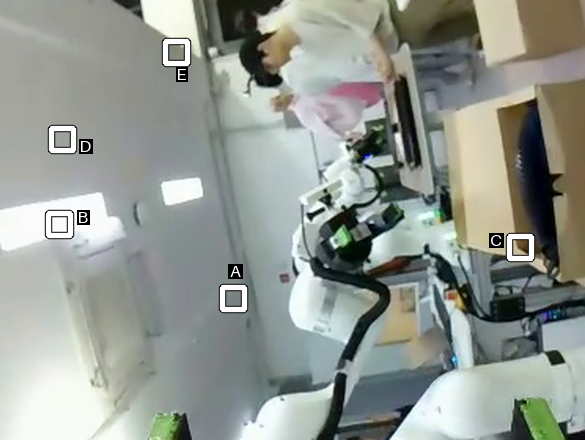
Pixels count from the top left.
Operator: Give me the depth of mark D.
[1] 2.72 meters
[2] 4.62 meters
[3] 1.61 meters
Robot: [1] 2.72 meters
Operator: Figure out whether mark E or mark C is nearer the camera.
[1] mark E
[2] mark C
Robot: [2] mark C
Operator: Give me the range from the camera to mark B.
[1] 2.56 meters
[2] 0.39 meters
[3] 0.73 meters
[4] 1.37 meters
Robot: [1] 2.56 meters
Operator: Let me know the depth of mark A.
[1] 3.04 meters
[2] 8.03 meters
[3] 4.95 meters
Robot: [3] 4.95 meters
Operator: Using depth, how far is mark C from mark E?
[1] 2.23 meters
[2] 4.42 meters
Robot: [2] 4.42 meters
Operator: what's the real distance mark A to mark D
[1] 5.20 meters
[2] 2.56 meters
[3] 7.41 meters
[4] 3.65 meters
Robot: [2] 2.56 meters
